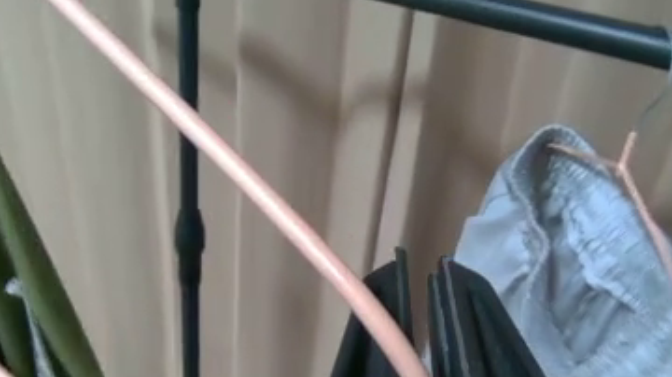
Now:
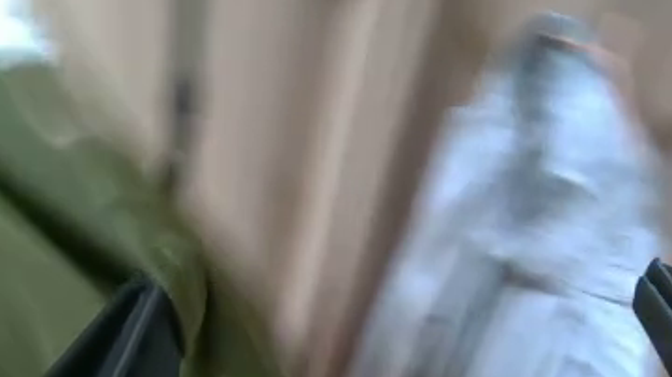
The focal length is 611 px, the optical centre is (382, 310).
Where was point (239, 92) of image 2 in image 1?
[245, 230]
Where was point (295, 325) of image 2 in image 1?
out of view
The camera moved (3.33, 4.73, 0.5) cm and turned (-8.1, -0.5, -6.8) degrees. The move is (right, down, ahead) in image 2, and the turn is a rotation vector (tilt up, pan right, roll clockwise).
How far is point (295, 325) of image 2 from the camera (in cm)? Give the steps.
Same point in image 1: out of view, so can't triangulate
Depth ≈ 106.7 cm
